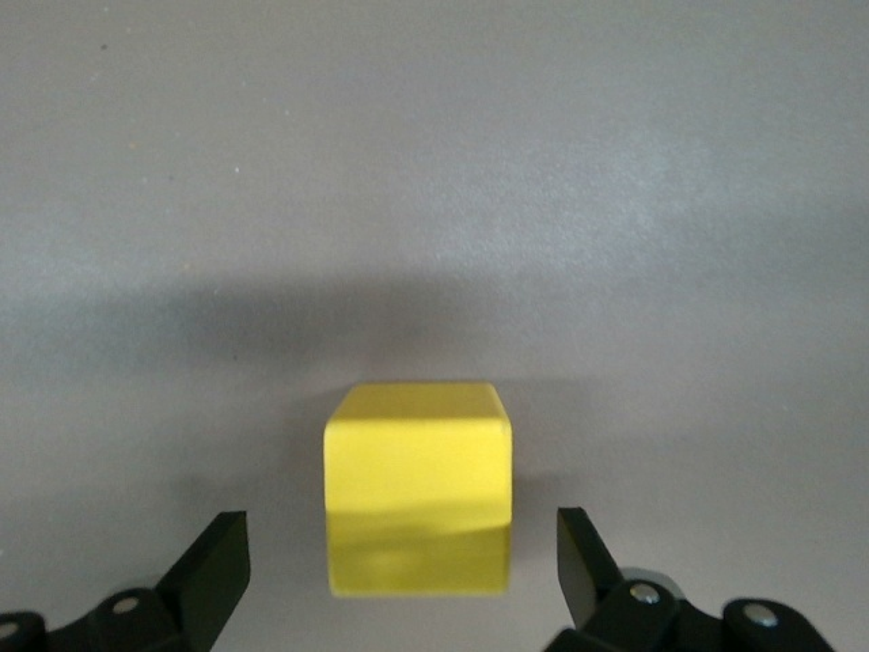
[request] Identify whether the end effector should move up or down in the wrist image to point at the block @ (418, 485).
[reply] up
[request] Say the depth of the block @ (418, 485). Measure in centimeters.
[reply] 13.8
